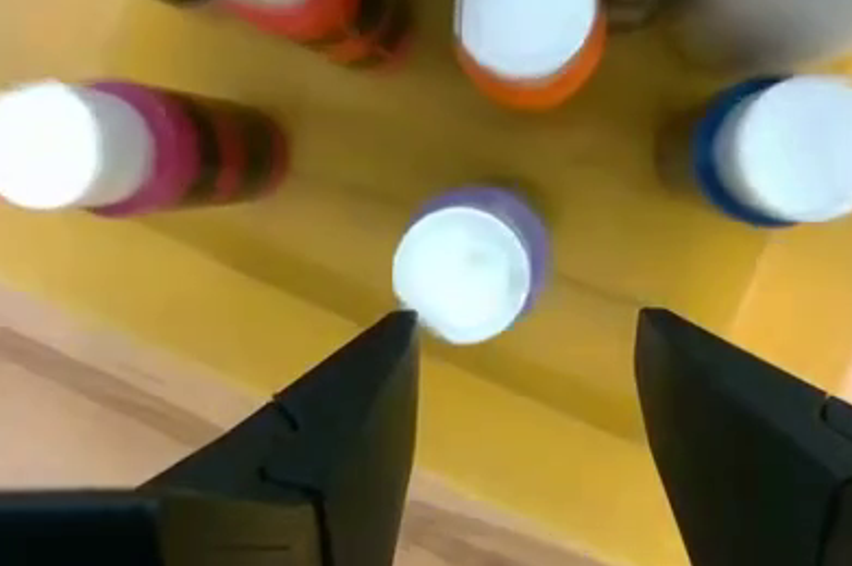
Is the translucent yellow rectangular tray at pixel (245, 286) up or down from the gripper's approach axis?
Down
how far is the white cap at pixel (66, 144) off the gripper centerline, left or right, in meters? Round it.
0.10 meters left
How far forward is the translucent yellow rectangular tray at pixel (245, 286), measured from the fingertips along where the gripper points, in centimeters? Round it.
About 13 centimeters
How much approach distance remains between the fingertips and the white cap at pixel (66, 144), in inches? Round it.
About 2 inches
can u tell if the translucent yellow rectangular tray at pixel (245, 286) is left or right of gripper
Left
